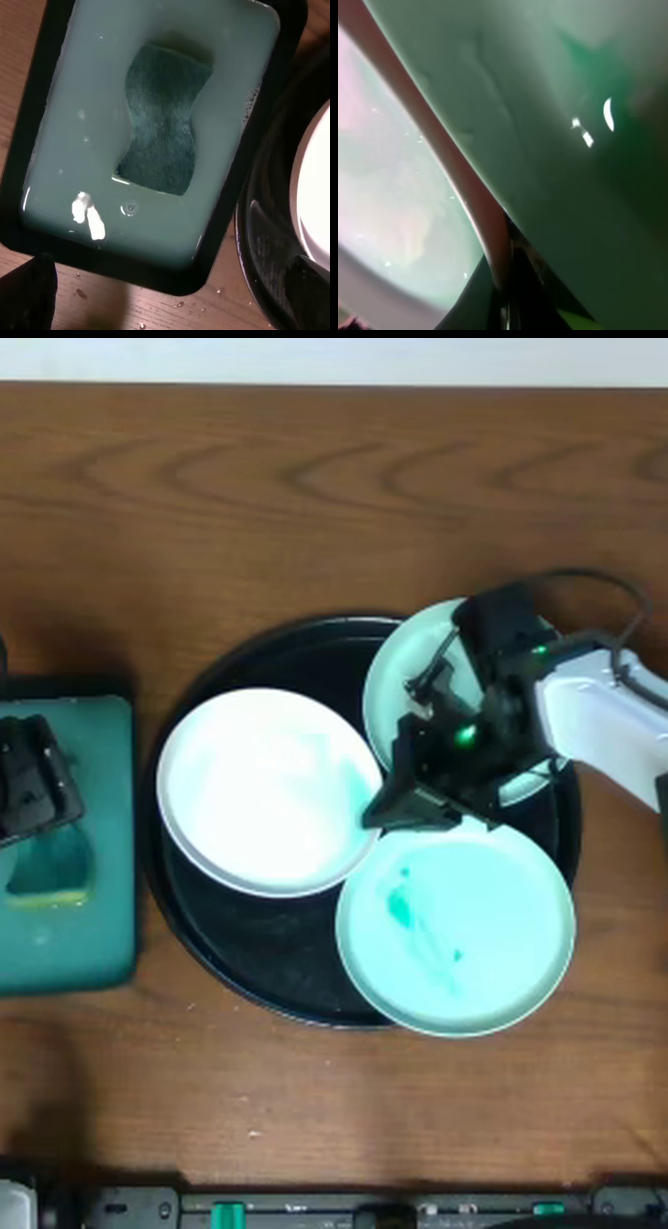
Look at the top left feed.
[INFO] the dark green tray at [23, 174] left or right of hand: Left
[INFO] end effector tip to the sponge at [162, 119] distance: 167 millimetres
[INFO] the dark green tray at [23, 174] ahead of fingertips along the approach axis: 165 millimetres
